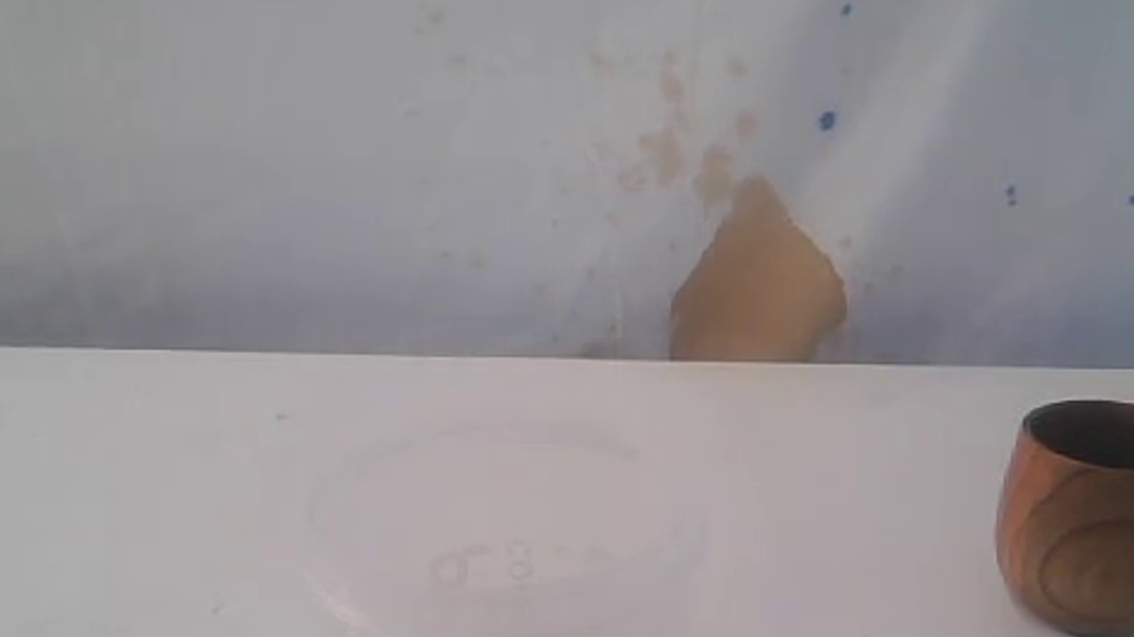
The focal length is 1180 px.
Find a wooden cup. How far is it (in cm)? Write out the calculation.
Position in the image: (1101, 515)
Edges: (1082, 635), (1120, 404)
Apparent size = √((1120 − 1082)² + (635 − 404)²) = 234 px
Physical size ≈ 9.5 cm
Depth = focal length × physical size ÷ apparent size = 1180 × 9.5 ÷ 234 = 47.9 cm
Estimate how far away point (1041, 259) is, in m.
0.74
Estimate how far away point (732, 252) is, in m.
0.76
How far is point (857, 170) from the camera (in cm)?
73.3
